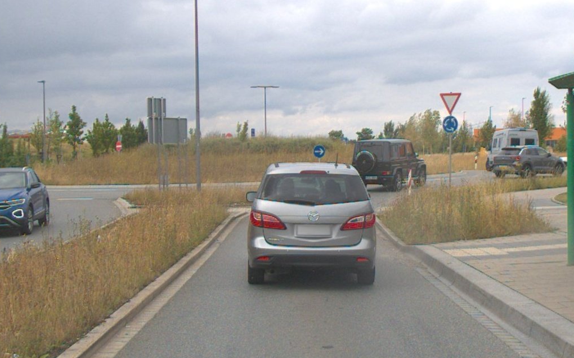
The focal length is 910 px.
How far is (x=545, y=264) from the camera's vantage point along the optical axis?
12216mm

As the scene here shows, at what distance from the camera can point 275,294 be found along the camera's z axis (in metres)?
11.4

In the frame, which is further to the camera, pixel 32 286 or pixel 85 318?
pixel 32 286

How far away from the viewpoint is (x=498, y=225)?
58.1 ft

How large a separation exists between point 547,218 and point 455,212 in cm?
267

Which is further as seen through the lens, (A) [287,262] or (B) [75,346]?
(A) [287,262]

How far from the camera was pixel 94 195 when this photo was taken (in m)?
37.2

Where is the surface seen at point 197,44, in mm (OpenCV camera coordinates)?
(-3057, -4403, 31314)

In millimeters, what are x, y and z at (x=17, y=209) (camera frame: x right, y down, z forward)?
(-6480, 688, 22053)

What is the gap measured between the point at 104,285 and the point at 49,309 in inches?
30.1

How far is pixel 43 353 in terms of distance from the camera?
700 centimetres

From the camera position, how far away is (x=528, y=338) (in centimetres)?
824

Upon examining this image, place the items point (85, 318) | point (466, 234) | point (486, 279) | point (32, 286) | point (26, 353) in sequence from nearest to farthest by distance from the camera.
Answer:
point (26, 353) → point (85, 318) → point (32, 286) → point (486, 279) → point (466, 234)

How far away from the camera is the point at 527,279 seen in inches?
433

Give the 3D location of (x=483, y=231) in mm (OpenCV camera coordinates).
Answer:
(3840, 971, 17624)

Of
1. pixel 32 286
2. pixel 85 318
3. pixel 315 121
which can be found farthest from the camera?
pixel 315 121

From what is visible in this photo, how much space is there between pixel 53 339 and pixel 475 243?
10.3m

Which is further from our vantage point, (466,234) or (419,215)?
(419,215)

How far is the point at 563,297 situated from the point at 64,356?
518 cm

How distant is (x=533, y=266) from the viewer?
12.1 metres

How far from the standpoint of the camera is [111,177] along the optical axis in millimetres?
43984

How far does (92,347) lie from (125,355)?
0.32 meters

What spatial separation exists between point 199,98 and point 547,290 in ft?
73.9
